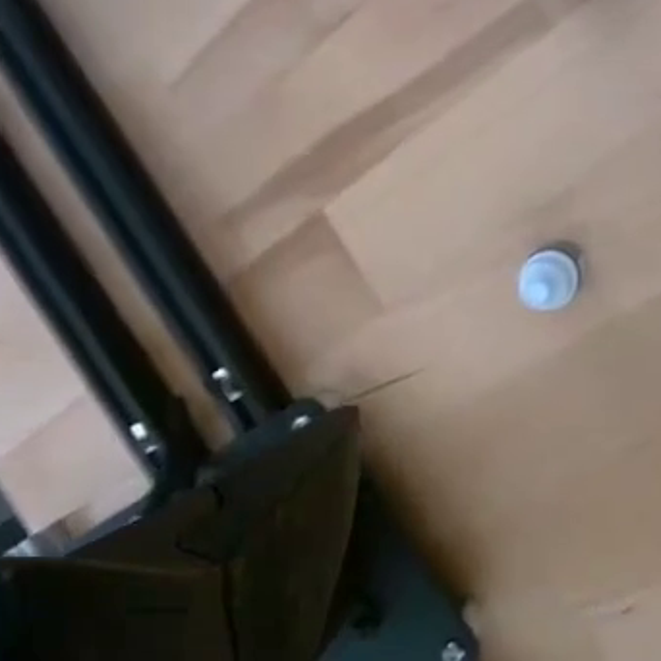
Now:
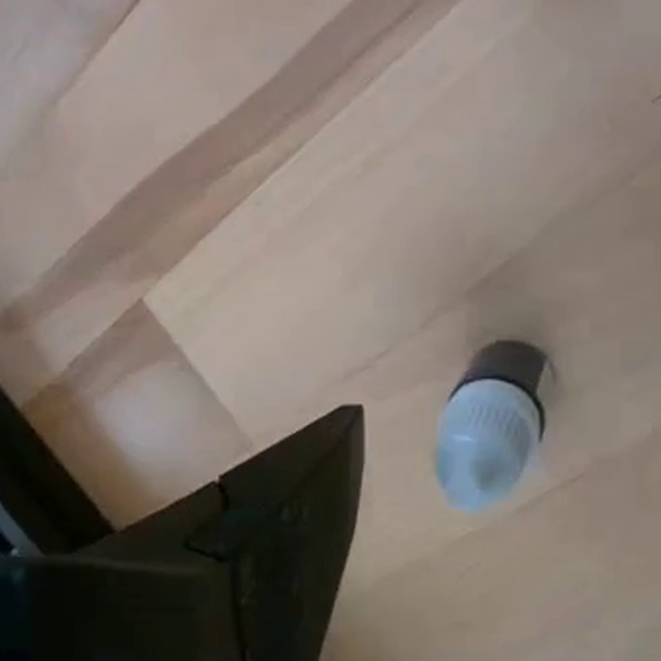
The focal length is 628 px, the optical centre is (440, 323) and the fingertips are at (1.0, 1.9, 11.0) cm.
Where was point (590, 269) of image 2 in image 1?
[614, 197]
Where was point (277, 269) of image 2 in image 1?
[414, 192]
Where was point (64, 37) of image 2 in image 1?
[296, 35]
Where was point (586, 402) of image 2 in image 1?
[607, 280]
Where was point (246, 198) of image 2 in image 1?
[400, 145]
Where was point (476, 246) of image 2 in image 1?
[545, 181]
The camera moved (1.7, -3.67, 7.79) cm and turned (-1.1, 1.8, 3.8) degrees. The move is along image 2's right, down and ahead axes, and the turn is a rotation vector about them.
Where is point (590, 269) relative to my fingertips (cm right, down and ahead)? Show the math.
Same point in image 1: (614, 197)
Lens distortion: small
Corrected for the turn = (614, 197) rotated by (1.1, -1.8, -3.8) degrees = (585, 175)
Shift in y = 175 - 269 = -94 px
Pixels from centre = 175 - 323 = -148 px
Depth = (focal length * move down - pixels from centre * move ahead) / shift = (628 * (-3.67) - (-148) * 7.79) / (-94) = (-2304.76 - (-1152.92)) / (-94) = -1151.84 / (-94) = 12.3 cm
Right of the camera = (x - centre x) * depth / focal length = (590 - 440) * 12.3 / 628 = 2.9 cm
Down from the camera = (y - centre y) * depth / focal length = (269 - 323) * 12.3 / 628 = -1.1 cm
From the fingertips = (right, down, depth) - fingertips = (2.9, -1.1, 12.3) - (1.0, 1.9, 11.0) = (1.9, -3.0, 1.3) cm
Between the fingers? no
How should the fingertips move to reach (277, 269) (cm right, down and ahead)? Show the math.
Same point in image 1: (414, 192)
Lens distortion: small
Corrected for the turn = (414, 192) rotated by (1.1, -1.8, -3.8) degrees = (385, 182)
Shift in x = 385 - 277 = 108 px
Pixels from centre = 385 - 440 = -55 px
Depth = (focal length * move right - pixels from centre * move ahead) / shift = (628 * 1.7 - (-55) * 7.79) / 108 = (1067.6 - (-428.45)) / 108 = 1496.05 / 108 = 13.9 cm
Right of the camera = (x - centre x) * depth / focal length = (277 - 440) * 13.9 / 628 = -3.6 cm
Down from the camera = (y - centre y) * depth / focal length = (269 - 323) * 13.9 / 628 = -1.2 cm
From the fingertips = (right, down, depth) - fingertips = (-3.6, -1.2, 13.9) - (1.0, 1.9, 11.0) = (-4.6, -3.1, 2.9) cm
Between the fingers? no
